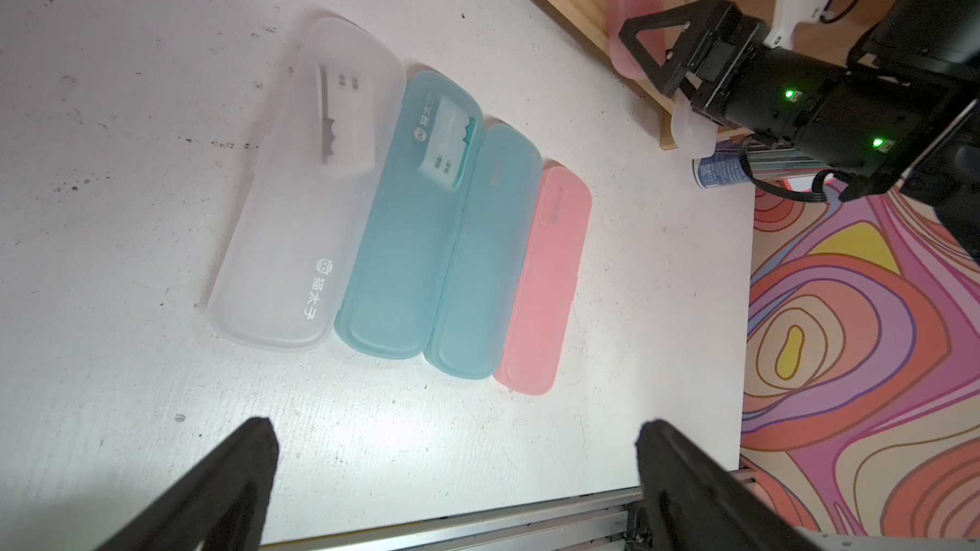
approach-axis distance from the fingertips to the pink case at 545,293 = 9.7 inches
TCP lateral offset to the pink case at 545,293 = 3.2 inches right
